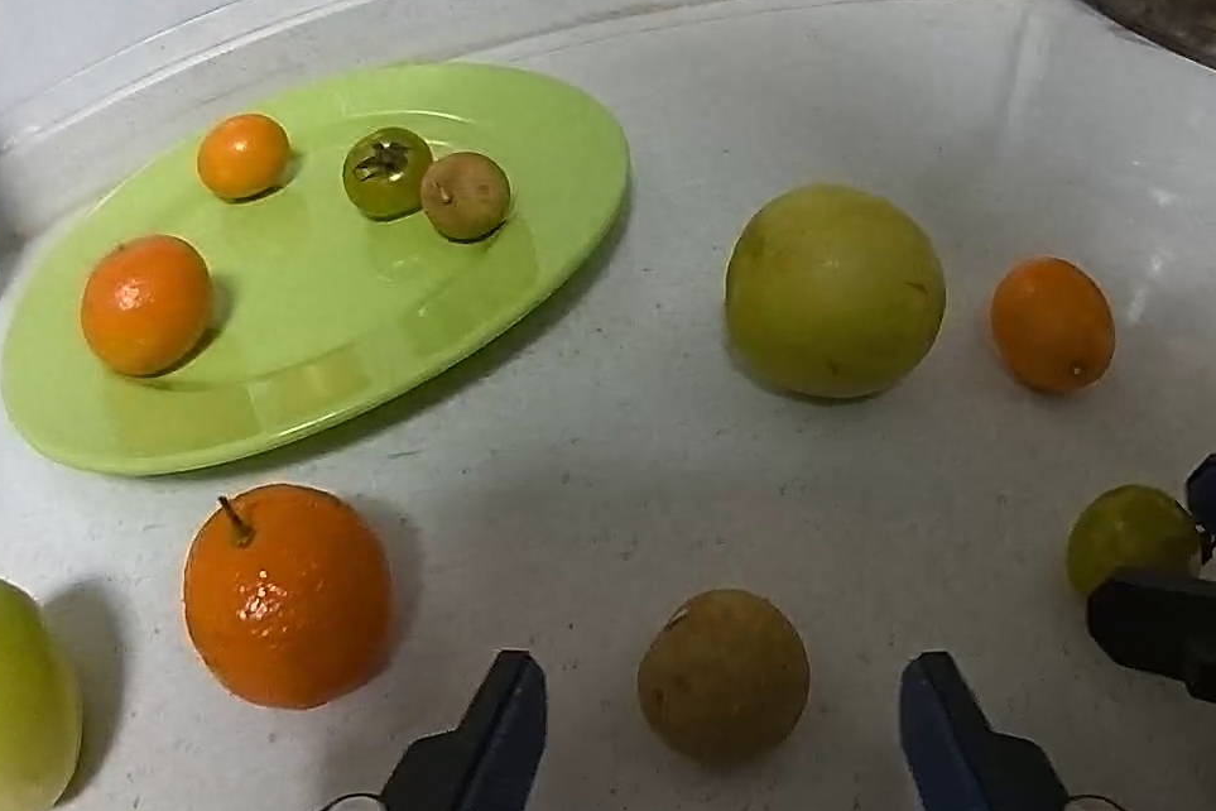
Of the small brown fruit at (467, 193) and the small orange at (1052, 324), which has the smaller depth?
small orange
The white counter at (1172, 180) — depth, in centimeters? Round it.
28
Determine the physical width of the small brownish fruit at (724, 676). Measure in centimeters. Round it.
3
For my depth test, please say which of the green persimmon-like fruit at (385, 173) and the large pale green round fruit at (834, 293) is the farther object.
green persimmon-like fruit
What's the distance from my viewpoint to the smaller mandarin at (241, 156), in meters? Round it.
0.22
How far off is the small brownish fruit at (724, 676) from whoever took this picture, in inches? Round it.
4
